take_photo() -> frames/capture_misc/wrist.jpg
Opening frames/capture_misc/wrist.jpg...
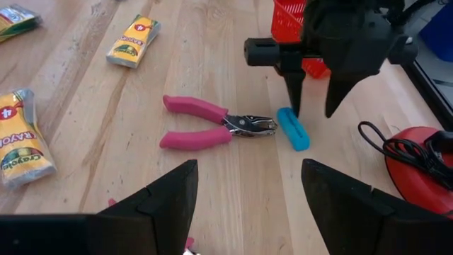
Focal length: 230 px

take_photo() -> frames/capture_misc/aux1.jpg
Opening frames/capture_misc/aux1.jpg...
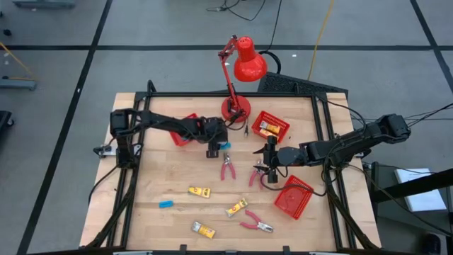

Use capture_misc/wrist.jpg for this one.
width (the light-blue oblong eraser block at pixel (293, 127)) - 23 millimeters
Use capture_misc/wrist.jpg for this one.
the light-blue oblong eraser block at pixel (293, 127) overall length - 62 millimeters
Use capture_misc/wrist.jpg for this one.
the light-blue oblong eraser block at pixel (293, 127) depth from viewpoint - 280 millimeters
